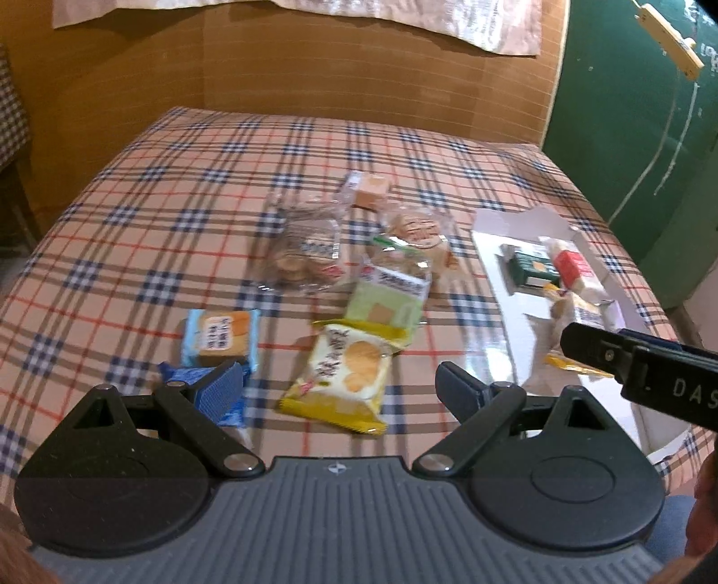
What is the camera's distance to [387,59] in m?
0.683

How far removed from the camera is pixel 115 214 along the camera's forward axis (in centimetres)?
33.5

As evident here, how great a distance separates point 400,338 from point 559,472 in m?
0.202

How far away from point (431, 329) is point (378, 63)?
2.328 feet

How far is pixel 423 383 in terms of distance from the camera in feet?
0.805

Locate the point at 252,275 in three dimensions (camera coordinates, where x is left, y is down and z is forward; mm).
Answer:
(84, -8, 305)

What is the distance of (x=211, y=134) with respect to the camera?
1.663 feet

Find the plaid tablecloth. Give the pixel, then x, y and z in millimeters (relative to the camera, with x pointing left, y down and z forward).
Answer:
(179,189), at (208, -121, 380)

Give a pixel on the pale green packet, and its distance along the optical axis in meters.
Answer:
[385,306], 0.255 meters

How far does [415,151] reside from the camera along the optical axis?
53.3 centimetres

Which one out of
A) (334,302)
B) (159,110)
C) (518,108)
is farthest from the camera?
(518,108)

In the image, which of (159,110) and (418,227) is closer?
(418,227)

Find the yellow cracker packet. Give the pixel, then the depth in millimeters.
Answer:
(345, 373), 225 millimeters

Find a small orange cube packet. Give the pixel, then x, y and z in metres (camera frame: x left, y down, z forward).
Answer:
(369, 191), at (-0.033, -0.109, 0.384)

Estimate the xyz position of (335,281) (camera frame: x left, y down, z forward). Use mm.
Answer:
(6, -3, 302)

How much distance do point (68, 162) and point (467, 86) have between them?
1.152 m

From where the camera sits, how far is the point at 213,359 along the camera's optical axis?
228 millimetres

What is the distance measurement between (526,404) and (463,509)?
50mm

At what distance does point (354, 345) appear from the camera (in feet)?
0.783

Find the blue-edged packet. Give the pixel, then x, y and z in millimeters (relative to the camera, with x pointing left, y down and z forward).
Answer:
[220, 337], at (91, 40, 238)

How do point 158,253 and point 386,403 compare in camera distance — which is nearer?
point 386,403

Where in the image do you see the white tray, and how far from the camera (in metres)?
(502, 287), 0.328 metres

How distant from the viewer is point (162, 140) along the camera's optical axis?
0.477m
